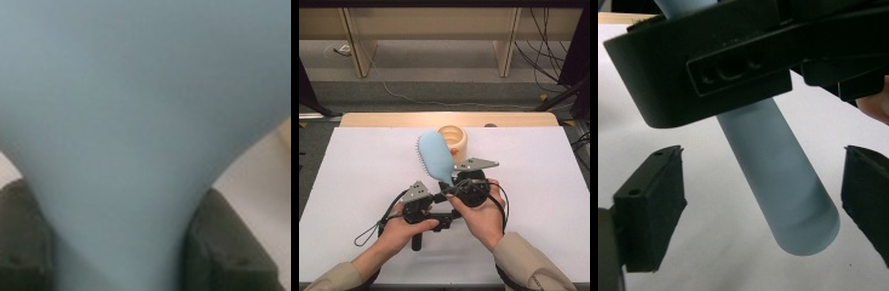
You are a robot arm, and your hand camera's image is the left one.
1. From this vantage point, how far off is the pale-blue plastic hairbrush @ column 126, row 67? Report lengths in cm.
7.6 centimeters
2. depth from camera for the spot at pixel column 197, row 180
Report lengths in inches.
3.4 inches
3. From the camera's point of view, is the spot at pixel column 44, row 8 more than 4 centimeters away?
yes
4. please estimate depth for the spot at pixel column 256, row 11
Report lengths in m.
0.076 meters
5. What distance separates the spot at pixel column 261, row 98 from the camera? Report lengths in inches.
3.2 inches
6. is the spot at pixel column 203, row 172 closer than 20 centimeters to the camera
yes
